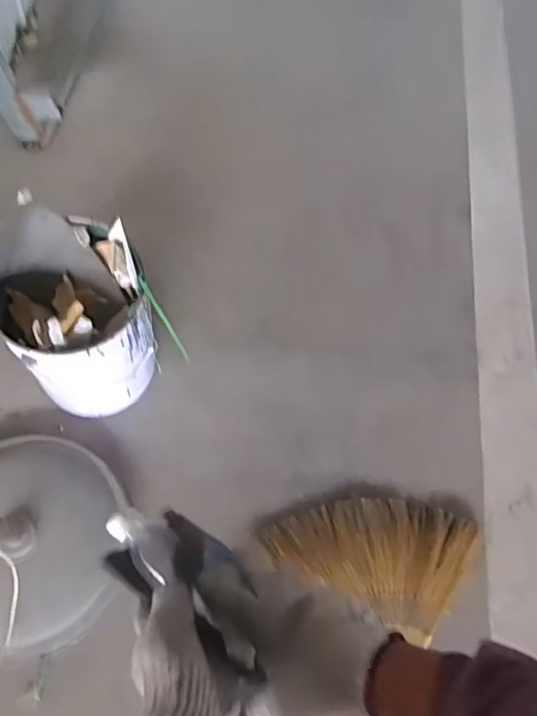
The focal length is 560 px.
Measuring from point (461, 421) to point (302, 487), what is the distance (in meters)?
0.416

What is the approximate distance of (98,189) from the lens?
4.549 feet

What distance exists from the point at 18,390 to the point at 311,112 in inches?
38.45

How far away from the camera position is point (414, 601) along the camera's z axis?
1195 millimetres

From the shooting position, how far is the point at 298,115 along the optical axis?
4.338 feet

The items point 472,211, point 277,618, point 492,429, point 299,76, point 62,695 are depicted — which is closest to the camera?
point 277,618

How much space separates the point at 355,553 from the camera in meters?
1.229

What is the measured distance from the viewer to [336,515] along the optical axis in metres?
1.259

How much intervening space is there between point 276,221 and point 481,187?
801 millimetres

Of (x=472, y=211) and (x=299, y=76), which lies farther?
(x=472, y=211)

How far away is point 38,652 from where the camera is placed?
45.24 inches

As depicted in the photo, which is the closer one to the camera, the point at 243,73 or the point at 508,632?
the point at 508,632

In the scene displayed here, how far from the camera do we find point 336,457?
1.425 meters

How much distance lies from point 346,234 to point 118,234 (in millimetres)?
568

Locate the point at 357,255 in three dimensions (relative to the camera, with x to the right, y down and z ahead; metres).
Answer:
(0.220, -0.254, 1.389)

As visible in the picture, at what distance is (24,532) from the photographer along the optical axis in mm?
1165

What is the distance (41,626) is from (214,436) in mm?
557

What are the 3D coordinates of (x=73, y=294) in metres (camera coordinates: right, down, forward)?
(-0.395, -0.130, 1.128)

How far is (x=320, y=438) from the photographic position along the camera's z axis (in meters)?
1.438

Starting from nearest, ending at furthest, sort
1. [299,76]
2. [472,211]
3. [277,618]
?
[277,618], [299,76], [472,211]

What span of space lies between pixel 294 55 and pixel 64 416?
39.46 inches

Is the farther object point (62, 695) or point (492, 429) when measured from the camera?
point (492, 429)

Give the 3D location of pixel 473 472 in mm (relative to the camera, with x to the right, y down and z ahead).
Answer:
(488, 271, 1342)
